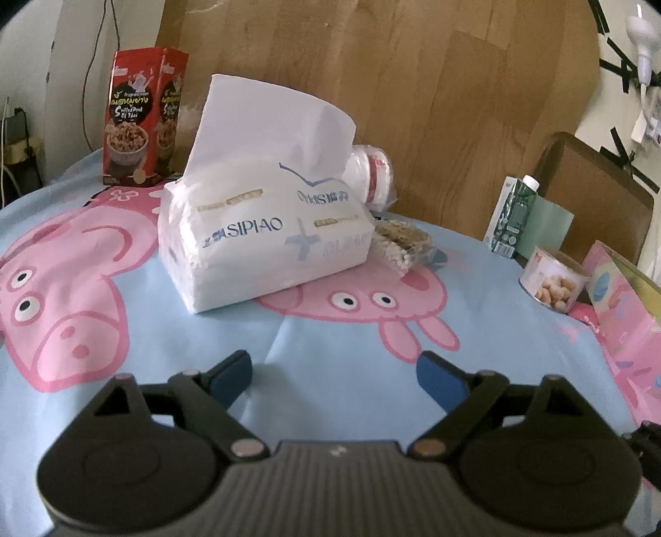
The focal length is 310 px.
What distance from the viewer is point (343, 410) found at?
147mm

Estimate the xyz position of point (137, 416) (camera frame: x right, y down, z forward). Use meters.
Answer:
(-0.052, 0.035, 0.062)

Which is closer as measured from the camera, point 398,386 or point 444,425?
point 444,425

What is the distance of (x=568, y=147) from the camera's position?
0.37 m

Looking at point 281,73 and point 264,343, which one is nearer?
point 264,343

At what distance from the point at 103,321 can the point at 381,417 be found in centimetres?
17.2

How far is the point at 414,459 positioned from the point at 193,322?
15.5cm

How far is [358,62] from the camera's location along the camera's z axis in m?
0.38

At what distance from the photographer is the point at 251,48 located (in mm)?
370

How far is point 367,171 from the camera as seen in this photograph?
35.6cm

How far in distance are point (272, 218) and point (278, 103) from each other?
7.4 centimetres

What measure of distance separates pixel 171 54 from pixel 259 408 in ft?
1.34

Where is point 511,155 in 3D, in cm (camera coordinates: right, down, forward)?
(28.7, -21.2, 41.9)

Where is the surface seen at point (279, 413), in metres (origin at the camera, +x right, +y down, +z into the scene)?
(-0.028, 0.063, 0.137)

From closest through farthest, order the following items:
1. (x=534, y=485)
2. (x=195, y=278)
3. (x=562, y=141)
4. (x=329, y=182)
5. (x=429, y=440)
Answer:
(x=534, y=485)
(x=429, y=440)
(x=195, y=278)
(x=329, y=182)
(x=562, y=141)

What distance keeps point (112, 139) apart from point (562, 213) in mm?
657

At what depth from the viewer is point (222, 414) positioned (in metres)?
0.07

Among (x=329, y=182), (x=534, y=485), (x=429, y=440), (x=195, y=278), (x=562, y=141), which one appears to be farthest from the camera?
(x=562, y=141)

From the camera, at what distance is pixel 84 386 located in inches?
4.23

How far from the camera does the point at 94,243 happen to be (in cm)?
20.6

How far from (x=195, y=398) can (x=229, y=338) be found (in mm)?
96

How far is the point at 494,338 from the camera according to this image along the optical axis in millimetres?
227

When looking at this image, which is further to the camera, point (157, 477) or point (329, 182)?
point (329, 182)
